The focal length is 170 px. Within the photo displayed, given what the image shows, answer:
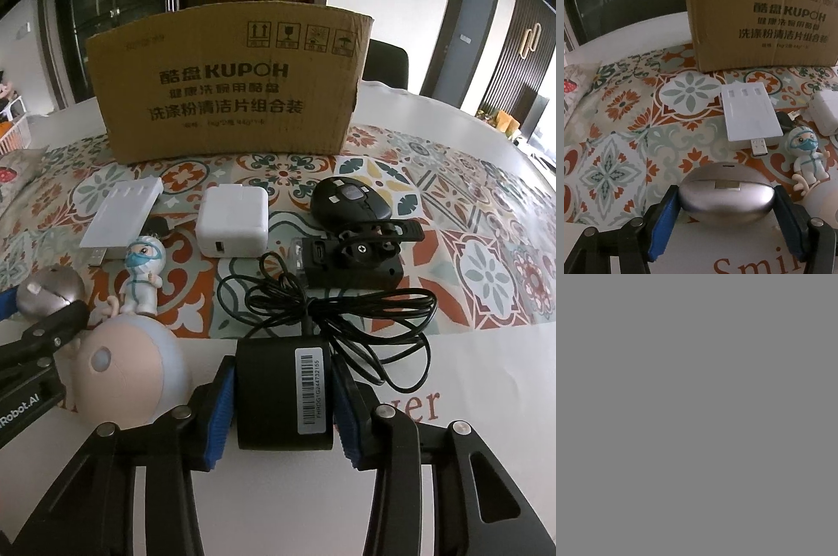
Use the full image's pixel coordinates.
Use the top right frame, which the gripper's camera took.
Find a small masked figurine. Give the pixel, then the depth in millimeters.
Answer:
(808,155), 119 millimeters

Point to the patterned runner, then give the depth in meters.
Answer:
(621, 127), 0.188 meters

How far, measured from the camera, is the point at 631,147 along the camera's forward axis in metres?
0.17

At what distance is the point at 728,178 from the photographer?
0.10 metres

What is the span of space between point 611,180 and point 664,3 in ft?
1.97

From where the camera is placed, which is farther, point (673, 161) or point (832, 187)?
point (673, 161)

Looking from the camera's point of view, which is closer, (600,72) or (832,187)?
(832,187)

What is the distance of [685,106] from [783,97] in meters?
0.11

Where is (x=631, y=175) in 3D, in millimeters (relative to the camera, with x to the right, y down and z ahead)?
(-66, 35, 152)

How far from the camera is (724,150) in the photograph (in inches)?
6.08

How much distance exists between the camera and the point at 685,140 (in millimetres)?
166

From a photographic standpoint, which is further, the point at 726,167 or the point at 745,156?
the point at 745,156

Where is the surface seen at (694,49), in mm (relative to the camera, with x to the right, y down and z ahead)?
(-11, -104, 191)

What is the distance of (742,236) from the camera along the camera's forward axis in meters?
0.11

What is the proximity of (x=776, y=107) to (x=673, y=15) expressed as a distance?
474 millimetres

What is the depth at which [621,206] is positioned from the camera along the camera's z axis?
136 mm

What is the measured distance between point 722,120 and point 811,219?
0.417 ft

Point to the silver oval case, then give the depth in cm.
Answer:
[727,198], 9.2 cm

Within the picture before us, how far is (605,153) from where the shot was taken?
171mm

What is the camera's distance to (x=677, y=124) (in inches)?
7.07
